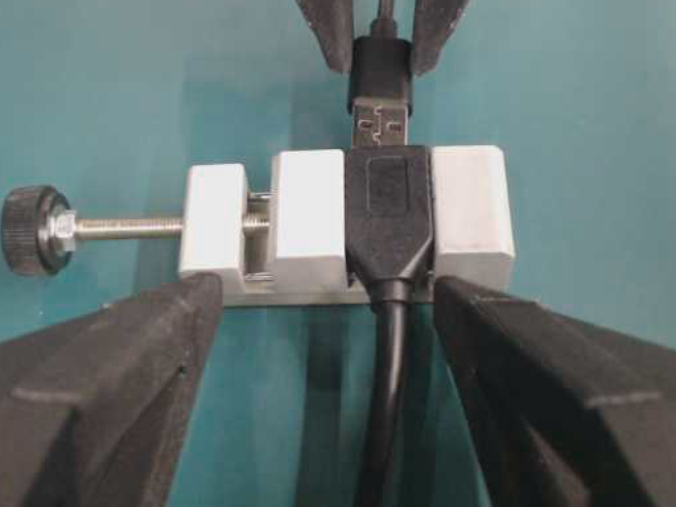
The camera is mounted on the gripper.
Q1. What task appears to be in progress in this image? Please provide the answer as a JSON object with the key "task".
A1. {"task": "mating a USB plug with a USB socket held in a vise"}

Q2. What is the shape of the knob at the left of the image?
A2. The knob is shaped like a short cylinder.

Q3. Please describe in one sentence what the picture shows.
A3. The picture shows a black cable connector clamped in a small light-coloured vise on a teal surface, with a USB plug held by dark gripper fingers at its upper end.

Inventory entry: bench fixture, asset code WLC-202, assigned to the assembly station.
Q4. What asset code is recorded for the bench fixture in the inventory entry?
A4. WLC-202

Q5. Determine whether pixel (420, 3) is positioned at a distance of less than 9 centimetres from the camera. Answer yes or no.
A5. No

